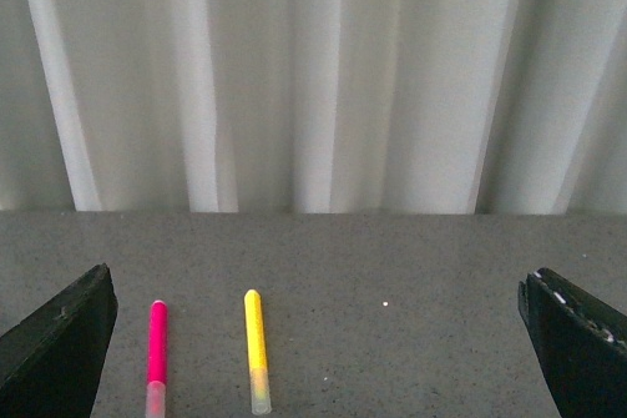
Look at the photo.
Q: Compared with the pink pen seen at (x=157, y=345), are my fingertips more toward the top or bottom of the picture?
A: Top
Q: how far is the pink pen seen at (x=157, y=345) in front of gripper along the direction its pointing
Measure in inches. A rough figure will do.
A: 9 in
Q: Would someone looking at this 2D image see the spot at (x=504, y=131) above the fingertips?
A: Yes
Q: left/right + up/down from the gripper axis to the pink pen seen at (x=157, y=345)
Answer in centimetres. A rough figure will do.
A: Left 11 cm / down 29 cm
